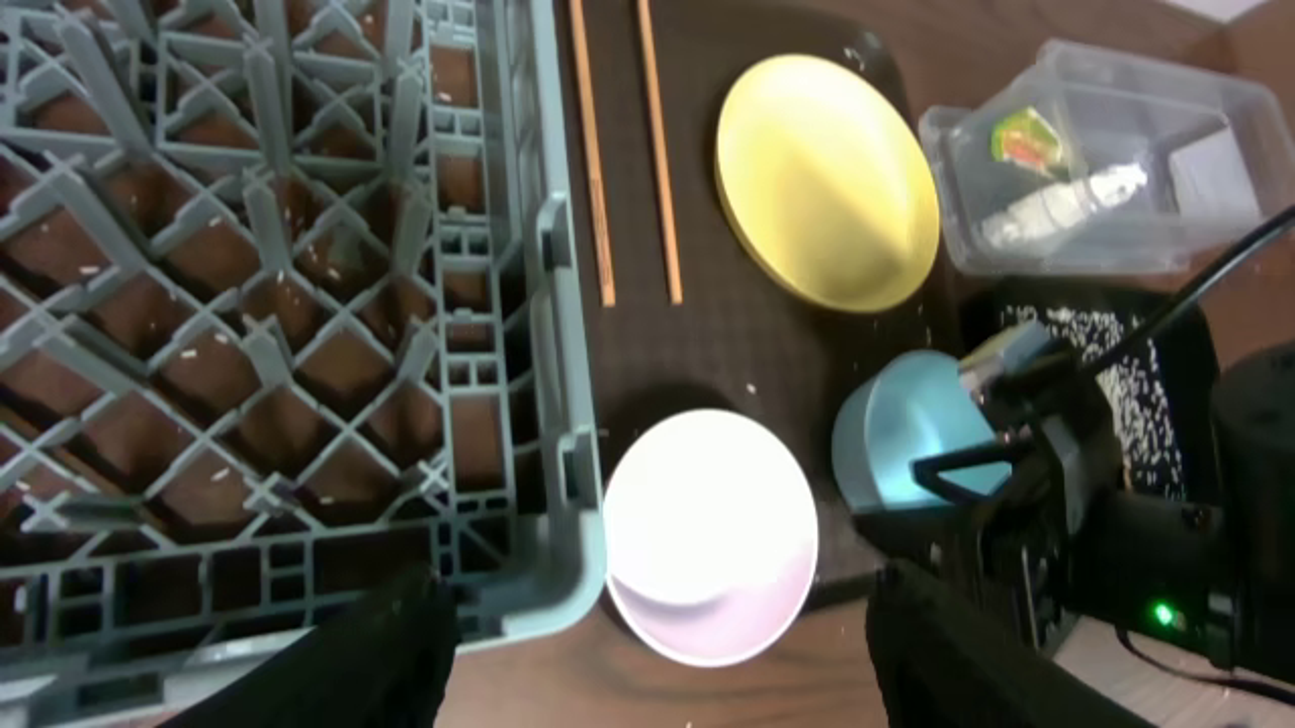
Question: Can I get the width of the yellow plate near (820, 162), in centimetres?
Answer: Around 18.4 centimetres across.

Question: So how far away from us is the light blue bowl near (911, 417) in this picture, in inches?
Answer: Maybe 14.6 inches.

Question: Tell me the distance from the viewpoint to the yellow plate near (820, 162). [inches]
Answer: It's about 17.9 inches away.

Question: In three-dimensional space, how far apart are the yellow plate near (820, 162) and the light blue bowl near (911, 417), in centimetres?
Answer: My estimate is 19.3 centimetres.

